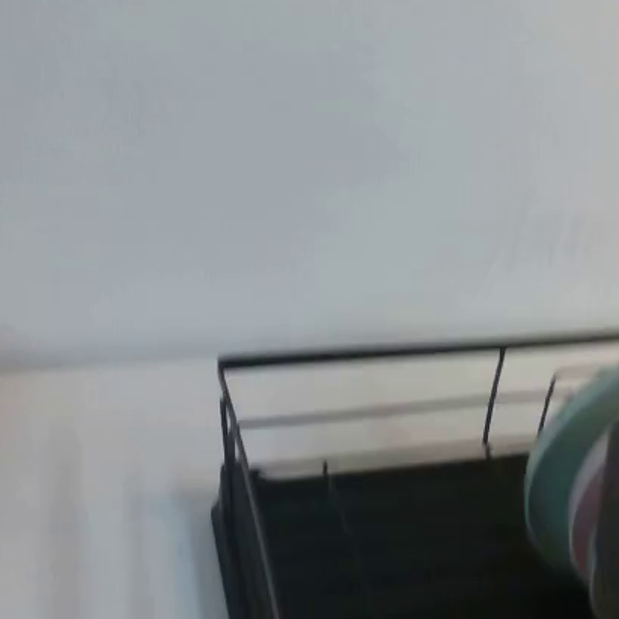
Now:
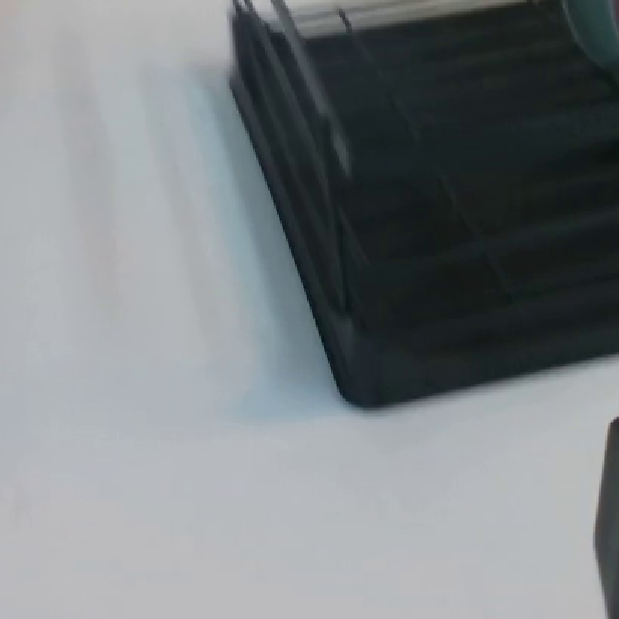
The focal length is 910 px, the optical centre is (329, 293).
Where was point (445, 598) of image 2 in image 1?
out of view
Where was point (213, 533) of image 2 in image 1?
out of view
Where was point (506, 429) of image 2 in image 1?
out of view
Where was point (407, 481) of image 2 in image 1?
out of view
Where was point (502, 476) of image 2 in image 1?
out of view
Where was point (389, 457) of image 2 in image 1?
out of view
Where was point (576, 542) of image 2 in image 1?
out of view
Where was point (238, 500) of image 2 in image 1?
out of view
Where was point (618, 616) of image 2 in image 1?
on the gripper
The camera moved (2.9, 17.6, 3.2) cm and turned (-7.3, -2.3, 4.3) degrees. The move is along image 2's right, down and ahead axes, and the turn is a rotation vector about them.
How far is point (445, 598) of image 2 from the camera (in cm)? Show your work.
In image 1: out of view, so can't triangulate
Estimated depth ≈ 33.7 cm
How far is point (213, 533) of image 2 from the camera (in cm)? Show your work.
In image 1: out of view, so can't triangulate
Estimated depth ≈ 36.9 cm
